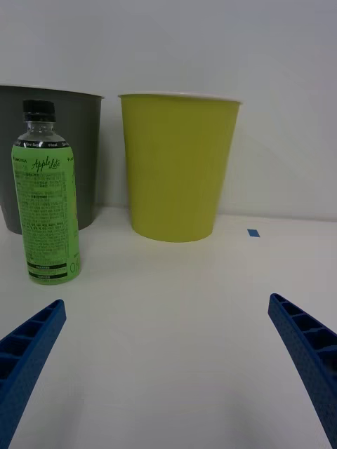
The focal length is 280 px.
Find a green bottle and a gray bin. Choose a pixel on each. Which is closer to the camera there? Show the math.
Green bottle: at (43, 169), depth: about 28.1 cm
Gray bin: at (78, 121), depth: about 42.0 cm
Compare the depths: 28.1 < 42.0
Answer: green bottle
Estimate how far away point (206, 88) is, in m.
0.53
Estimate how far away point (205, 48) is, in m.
0.50
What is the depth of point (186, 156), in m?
0.41
